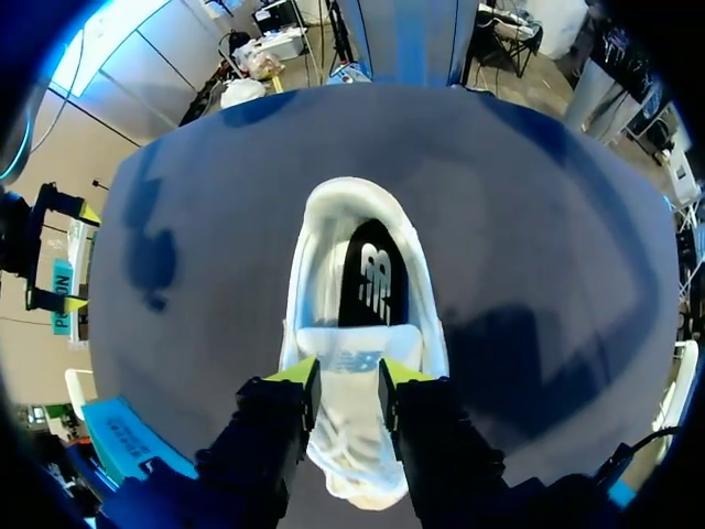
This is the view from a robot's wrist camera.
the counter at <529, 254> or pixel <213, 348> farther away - pixel <213, 348>
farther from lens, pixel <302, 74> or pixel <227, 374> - pixel <302, 74>
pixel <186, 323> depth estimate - 10.0 inches
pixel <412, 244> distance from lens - 4.7 inches
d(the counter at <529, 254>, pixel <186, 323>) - 16.8 inches
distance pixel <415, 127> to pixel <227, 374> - 14.8 inches
